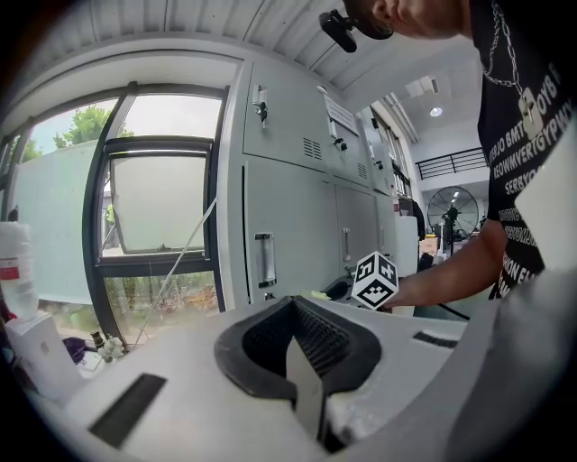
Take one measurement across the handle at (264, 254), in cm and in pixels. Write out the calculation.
Actual size ≈ 11.2 cm
Opposite edges: (263, 232), (267, 286)
Size in the image = √((267 - 263)² + (286 - 232)²) = 54 px
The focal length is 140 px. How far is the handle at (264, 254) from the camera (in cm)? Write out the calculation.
Depth = focal length · actual size / size in the image = 140 · 11.2 / 54 = 29.0 cm
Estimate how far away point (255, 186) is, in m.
0.276
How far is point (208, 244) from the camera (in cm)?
80.9
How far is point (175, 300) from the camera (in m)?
1.000
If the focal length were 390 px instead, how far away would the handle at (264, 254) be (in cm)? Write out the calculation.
Depth = focal length · actual size / size in the image = 390 · 11.2 / 54 = 80.9 cm
